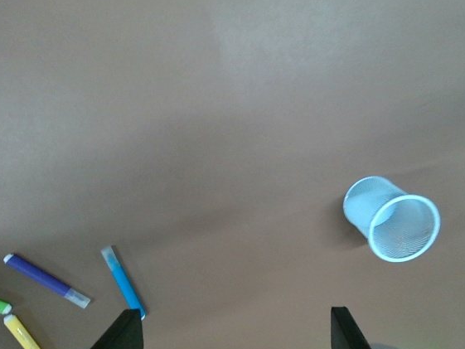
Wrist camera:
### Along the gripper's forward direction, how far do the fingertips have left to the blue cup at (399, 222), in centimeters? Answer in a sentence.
Counting only the direction the gripper points, the blue cup at (399, 222) is ahead of the jaw tips by 29.8 cm.

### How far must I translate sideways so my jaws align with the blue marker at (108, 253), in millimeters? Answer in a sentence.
Lining my fingers up with the blue marker at (108, 253) takes a sideways move of 207 mm left.

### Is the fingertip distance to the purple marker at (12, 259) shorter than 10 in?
No.

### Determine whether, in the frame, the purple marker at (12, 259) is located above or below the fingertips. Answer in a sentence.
In the frame, the purple marker at (12, 259) is above the fingertips.

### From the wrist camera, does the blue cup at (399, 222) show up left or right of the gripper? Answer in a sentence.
Compared with the jaws, the blue cup at (399, 222) is off to the right.

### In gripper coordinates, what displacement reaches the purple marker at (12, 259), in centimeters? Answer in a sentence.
The gripper should go 33.9 cm left, 6.4 cm down and 28.9 cm forward.

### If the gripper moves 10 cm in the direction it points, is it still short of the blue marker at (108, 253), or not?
Yes.

